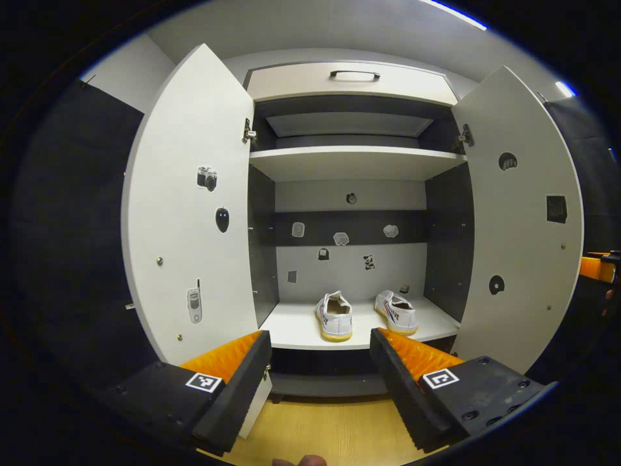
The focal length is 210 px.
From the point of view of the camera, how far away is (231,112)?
287mm

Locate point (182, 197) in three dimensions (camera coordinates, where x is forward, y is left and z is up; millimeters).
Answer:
(199, 145, 46)

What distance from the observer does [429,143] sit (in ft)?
1.636

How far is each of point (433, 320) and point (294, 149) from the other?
56.1cm

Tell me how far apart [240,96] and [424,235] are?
0.678 meters

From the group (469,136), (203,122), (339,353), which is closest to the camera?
(203,122)

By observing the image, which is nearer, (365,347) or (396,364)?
(396,364)

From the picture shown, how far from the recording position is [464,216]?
38.0 centimetres

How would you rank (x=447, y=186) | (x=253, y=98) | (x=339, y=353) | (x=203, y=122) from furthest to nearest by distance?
(x=339, y=353) > (x=447, y=186) > (x=253, y=98) > (x=203, y=122)

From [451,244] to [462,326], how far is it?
0.774 feet

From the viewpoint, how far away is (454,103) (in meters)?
0.312

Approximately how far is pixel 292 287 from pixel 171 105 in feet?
2.075

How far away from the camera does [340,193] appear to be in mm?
635

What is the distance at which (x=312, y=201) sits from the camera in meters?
0.642

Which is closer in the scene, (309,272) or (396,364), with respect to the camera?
(396,364)

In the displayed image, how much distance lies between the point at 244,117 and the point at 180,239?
1.014ft

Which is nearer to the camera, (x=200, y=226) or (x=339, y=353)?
(x=200, y=226)

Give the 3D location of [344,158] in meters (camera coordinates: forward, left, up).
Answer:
(0.426, -0.074, 0.186)

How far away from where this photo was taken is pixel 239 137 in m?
0.334

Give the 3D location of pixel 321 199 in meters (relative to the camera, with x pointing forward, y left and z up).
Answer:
(0.640, -0.033, 0.121)

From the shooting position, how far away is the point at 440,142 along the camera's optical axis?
17.10 inches

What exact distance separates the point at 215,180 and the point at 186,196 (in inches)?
2.87

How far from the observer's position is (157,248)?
159 mm
